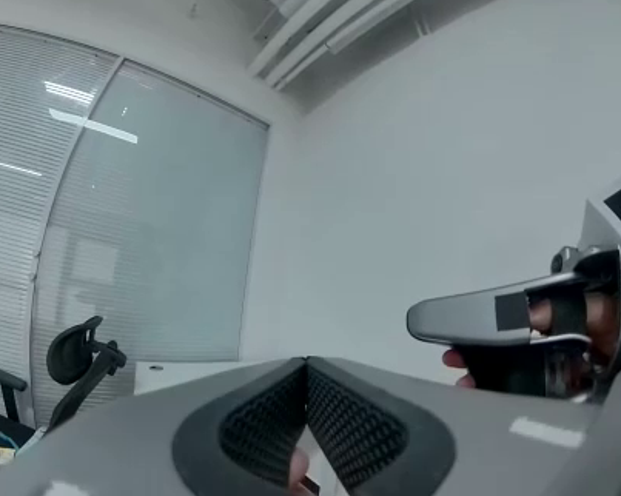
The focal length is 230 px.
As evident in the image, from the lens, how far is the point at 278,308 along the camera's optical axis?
4.868 feet

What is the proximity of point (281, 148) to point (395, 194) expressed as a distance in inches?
38.27

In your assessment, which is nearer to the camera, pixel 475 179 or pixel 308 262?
pixel 475 179

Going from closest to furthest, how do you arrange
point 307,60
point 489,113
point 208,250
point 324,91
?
point 489,113
point 208,250
point 307,60
point 324,91

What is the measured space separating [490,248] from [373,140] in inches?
34.41

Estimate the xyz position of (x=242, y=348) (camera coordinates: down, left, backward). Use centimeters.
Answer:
(59.5, 39.8, -127.6)

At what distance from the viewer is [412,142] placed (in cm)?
109.9

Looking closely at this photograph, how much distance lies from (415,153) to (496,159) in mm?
394

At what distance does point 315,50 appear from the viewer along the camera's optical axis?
1.364 m

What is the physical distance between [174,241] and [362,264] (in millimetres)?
981

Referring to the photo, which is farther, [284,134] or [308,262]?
[284,134]

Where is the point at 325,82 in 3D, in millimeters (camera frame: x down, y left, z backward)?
(-1424, -134, -1750)

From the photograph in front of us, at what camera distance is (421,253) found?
96.5cm

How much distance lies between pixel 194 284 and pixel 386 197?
110.1 centimetres

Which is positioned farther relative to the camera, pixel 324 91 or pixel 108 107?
pixel 324 91

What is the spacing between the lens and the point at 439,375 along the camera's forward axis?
78.4 cm

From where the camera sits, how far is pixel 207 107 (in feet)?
4.254

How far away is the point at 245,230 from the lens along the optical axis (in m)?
1.407

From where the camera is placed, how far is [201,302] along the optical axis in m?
1.167

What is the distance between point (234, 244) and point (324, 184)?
68.2cm

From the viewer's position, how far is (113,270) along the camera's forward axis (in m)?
0.892

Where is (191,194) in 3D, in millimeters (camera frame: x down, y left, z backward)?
(-297, 660, -1197)

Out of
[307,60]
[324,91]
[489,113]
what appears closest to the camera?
[489,113]
